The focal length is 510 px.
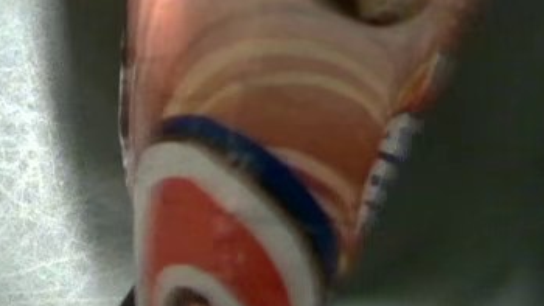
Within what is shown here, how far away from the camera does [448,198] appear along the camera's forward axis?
0.088 metres

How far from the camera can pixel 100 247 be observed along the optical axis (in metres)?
0.088

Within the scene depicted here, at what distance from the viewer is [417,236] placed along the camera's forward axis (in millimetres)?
91

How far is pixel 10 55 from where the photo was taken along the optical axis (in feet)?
0.232

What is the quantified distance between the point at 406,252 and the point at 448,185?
1.4cm

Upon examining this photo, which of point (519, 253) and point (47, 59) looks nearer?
point (47, 59)

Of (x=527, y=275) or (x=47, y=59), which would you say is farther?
(x=527, y=275)

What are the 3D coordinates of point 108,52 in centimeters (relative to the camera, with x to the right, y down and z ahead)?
(-2.4, -1.5, 7.2)

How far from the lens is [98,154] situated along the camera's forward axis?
0.080 m

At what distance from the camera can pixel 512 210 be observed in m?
0.090

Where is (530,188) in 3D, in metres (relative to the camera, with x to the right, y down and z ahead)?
(0.041, 0.005, 0.088)

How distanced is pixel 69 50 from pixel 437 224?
6.6cm

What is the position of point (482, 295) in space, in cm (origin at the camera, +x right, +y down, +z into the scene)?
(3.6, 2.5, 9.8)

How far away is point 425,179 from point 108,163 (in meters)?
0.051

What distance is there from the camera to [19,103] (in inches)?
2.94

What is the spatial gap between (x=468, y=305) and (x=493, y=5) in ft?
0.176

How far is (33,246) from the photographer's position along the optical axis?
0.287 ft

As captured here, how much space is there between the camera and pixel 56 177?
8.1 cm
